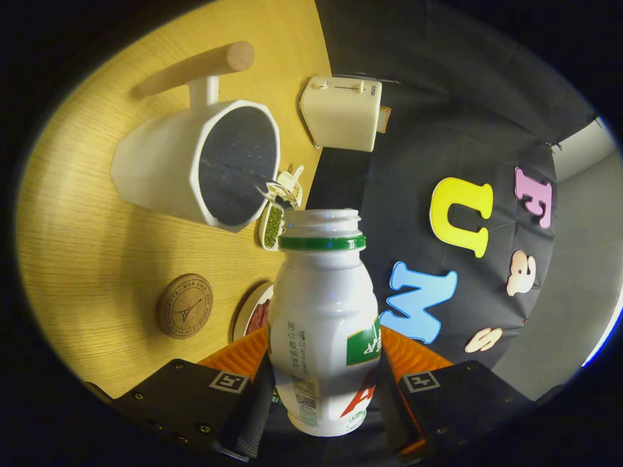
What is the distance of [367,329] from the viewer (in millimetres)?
83

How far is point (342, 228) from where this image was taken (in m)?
0.09

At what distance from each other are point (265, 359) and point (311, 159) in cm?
56.0

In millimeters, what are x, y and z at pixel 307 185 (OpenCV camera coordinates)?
(-13, -155, 580)

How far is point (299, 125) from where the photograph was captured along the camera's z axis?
0.42 metres

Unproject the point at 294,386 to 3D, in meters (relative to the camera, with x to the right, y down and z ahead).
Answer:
(-0.011, 0.093, 0.084)

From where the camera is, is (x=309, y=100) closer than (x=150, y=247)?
No

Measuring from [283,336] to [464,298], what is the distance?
823mm

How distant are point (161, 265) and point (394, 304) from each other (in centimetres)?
70.5

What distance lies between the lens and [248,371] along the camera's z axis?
77 millimetres

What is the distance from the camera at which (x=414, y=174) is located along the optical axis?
679mm

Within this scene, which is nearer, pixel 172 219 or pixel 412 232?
pixel 172 219

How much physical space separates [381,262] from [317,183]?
384mm

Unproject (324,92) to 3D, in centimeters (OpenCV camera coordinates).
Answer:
(1.9, -32.8, 33.9)

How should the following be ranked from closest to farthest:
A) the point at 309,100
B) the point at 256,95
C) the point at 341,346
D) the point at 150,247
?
1. the point at 341,346
2. the point at 150,247
3. the point at 256,95
4. the point at 309,100

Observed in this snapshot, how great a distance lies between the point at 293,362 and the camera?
0.08 m

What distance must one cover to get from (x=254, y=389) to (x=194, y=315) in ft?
0.66

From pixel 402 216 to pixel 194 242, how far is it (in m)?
0.64

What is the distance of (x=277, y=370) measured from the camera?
0.09m

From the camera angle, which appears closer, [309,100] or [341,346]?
[341,346]

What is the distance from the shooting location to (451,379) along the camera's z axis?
5.2cm

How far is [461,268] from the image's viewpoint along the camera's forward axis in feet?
2.06

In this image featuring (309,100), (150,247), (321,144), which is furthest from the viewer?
(321,144)
